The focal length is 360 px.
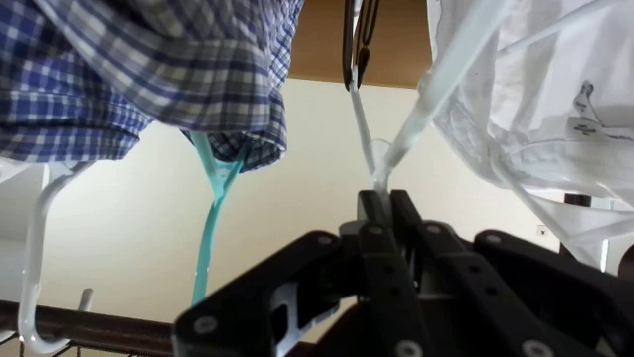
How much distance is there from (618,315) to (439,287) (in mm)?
42

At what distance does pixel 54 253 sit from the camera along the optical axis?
2.086 m

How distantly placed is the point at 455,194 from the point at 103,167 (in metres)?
1.956

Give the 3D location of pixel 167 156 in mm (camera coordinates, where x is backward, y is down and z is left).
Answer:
(-2013, -126, 840)

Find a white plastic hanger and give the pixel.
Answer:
(438, 89)

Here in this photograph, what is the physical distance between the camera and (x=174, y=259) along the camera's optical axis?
6.584 ft

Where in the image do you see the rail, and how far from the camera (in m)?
(124, 330), 0.213 m

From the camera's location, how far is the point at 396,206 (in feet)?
0.513

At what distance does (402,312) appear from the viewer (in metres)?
0.080

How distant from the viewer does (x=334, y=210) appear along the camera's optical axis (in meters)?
1.926

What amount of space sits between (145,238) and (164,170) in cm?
39.3

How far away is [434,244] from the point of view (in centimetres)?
12.0

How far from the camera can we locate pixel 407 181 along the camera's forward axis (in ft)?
6.444

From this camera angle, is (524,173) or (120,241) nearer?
(524,173)

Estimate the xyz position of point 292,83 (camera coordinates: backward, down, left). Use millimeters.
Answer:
(-1911, -506, 139)

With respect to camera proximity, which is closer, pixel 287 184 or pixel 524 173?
pixel 524 173

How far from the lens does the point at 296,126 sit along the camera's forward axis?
1923 millimetres

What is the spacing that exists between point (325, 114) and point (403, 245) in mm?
1796

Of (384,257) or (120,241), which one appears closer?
(384,257)
